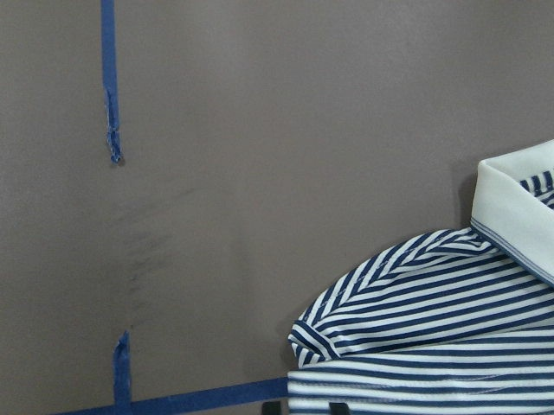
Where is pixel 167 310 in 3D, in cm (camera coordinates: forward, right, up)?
(23.1, -6.3, -5.8)

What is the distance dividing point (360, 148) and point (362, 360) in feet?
0.411

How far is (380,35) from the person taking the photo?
275 mm

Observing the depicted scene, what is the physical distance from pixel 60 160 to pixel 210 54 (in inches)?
4.81

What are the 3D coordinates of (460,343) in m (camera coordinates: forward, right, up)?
(0.214, 0.097, -0.071)

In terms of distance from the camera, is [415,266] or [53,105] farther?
[53,105]

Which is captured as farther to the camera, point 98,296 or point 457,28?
point 457,28

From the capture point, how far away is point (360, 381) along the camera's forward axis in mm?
208

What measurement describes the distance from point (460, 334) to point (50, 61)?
0.317m

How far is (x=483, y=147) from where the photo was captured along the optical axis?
0.252 meters

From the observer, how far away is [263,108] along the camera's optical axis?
26.4cm

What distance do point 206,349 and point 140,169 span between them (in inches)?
4.67

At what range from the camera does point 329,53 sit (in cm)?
27.3

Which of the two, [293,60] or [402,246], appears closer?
[402,246]

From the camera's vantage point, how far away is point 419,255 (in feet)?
0.754

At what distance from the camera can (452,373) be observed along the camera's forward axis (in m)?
0.209

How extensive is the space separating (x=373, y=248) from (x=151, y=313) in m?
0.134

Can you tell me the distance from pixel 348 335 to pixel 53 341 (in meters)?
0.167

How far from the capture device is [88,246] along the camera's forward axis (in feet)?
0.799

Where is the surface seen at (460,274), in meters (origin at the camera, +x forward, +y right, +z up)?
(0.228, 0.104, -0.037)

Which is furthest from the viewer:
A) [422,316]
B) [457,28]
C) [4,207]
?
[457,28]

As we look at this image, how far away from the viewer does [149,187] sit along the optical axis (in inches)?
9.94

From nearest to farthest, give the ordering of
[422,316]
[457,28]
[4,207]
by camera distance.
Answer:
[422,316], [4,207], [457,28]
